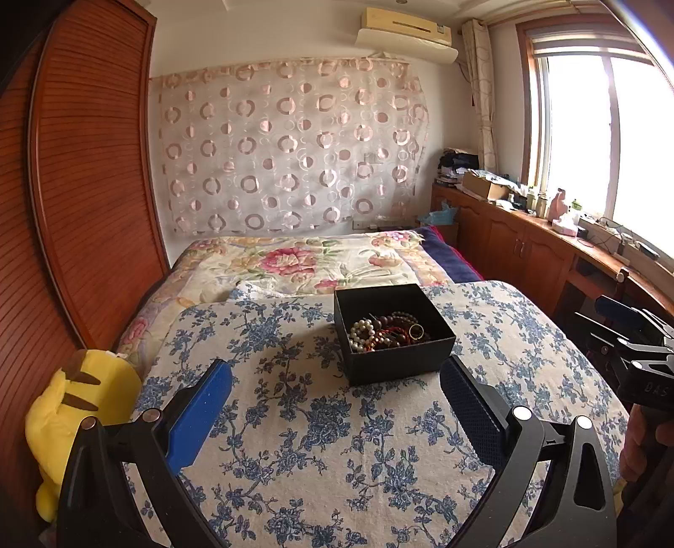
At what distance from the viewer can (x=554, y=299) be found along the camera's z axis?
1.053 meters

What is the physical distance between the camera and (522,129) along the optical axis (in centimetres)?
133.5

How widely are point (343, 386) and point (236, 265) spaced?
105.6 cm

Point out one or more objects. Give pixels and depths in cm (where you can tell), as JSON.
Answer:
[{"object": "jewelry", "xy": [387, 332], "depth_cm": 32.8}, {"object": "white pearl strand", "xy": [362, 334]}, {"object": "blue-flowered cloth", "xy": [294, 442], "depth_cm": 22.5}]

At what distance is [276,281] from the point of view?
42.23 inches

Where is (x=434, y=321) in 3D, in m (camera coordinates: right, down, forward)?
(0.129, 0.045, 0.326)

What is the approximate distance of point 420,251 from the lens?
133.7 cm

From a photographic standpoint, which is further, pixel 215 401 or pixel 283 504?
pixel 283 504

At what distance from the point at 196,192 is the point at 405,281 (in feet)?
5.912

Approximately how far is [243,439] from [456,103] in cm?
268.7

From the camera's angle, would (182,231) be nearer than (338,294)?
No

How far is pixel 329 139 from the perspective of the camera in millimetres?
1829

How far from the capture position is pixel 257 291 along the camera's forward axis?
95.2 cm

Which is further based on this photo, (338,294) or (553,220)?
(553,220)

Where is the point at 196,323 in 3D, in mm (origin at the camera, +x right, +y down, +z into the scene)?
(-233, 62, 384)

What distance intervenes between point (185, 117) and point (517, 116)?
2638 mm

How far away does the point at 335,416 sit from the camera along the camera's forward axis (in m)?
0.254

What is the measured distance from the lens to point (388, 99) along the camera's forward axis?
5.564 feet
